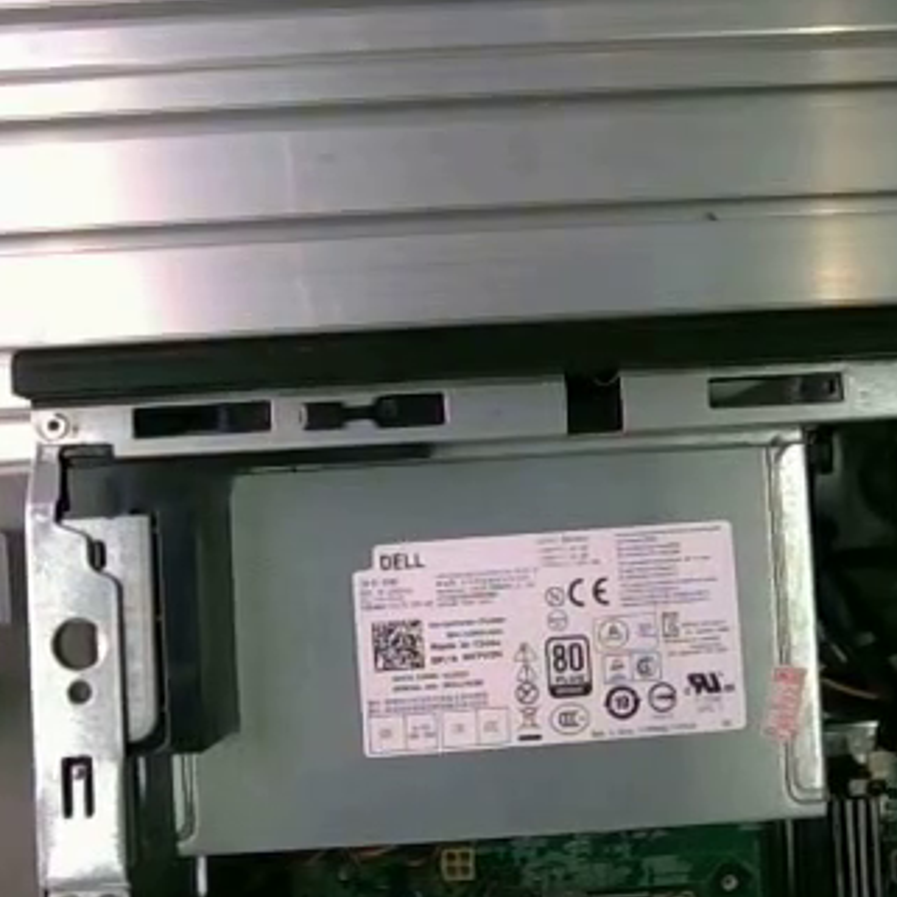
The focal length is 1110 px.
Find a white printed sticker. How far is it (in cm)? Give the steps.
Pixel: (546, 635)
Edge pixels: (355, 653), (739, 624)
Size in pixels = sqrt((739 - 355)^2 + (653 - 624)^2) = 385 px
True size ≈ 7.8 cm
Depth = focal length * true size / size in pixels = 1110 * 7.8 / 385 = 22.5 cm
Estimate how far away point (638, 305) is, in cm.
38.6
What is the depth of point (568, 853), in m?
0.36
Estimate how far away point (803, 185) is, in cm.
38.9
